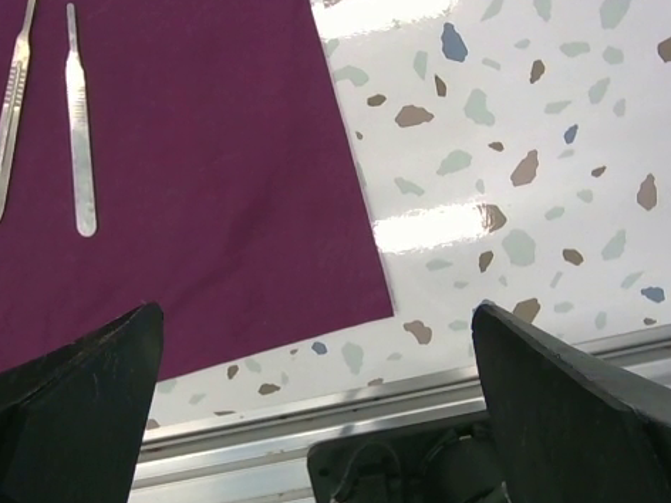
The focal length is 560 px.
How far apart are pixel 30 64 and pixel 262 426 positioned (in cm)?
25.1

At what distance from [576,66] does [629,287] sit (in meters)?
0.137

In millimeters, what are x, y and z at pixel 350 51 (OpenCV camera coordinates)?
(8, -109, 304)

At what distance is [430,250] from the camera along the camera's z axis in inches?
13.10

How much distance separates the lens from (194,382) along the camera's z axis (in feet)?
1.134

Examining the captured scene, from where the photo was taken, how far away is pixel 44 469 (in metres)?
0.084

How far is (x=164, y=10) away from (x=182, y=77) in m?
0.035

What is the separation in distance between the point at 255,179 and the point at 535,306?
0.185 metres

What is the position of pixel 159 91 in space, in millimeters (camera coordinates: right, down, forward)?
(-96, -88, 303)

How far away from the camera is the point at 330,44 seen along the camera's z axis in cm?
30.3

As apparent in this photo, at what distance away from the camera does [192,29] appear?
0.973 ft

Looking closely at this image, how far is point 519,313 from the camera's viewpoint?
344 mm

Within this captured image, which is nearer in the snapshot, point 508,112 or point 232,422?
point 508,112

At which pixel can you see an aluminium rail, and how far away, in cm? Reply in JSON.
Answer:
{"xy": [439, 395], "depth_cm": 35.5}

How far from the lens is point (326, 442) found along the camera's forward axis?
1.172ft

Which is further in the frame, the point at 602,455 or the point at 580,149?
the point at 580,149

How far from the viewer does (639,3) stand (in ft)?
0.999

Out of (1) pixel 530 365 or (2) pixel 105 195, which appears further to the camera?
(2) pixel 105 195

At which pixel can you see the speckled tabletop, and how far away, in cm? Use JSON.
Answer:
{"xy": [567, 88], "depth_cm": 31.4}
